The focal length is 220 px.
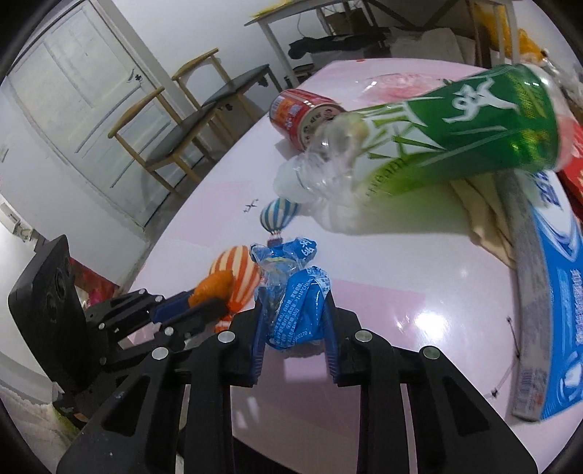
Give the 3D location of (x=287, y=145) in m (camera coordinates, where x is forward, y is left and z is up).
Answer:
(0.304, 0.014, 0.136)

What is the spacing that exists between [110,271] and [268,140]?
1929 mm

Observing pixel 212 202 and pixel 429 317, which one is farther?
pixel 212 202

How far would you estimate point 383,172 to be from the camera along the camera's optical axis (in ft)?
0.395

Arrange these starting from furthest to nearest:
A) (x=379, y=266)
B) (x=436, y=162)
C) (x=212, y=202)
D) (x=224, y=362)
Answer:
(x=212, y=202)
(x=379, y=266)
(x=436, y=162)
(x=224, y=362)

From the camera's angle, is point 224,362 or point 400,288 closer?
point 224,362

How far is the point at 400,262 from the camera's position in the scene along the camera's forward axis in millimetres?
145

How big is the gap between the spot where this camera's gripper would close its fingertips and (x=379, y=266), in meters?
0.064

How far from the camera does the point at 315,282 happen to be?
4.54 inches

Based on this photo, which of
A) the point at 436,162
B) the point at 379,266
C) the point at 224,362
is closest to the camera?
the point at 224,362

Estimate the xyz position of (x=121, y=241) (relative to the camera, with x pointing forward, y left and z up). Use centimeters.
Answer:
(144.1, 145.4, -1.0)

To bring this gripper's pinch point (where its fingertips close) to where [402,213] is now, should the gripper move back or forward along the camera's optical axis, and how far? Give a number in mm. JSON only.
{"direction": "forward", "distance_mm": 34}

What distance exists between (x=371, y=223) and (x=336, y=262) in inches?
1.66

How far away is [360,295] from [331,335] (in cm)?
7.3

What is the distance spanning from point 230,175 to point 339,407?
0.323 meters

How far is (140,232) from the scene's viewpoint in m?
1.580

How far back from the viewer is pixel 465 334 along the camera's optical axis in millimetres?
99

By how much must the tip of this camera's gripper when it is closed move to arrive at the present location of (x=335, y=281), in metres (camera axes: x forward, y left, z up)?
(0.031, -0.027, 0.006)

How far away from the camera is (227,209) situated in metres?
0.282

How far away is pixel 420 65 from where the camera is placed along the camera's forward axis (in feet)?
1.064

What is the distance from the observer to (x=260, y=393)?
13.8 centimetres

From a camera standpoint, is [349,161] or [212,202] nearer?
[349,161]

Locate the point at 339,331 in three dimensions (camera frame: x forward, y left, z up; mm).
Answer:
(81, -16, -35)

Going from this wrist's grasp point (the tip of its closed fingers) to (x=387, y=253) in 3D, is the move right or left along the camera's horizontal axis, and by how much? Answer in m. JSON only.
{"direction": "right", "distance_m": 0.064}

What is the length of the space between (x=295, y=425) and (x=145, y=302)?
0.138 meters

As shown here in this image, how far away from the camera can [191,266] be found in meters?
0.255

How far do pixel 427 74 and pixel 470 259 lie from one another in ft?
1.314
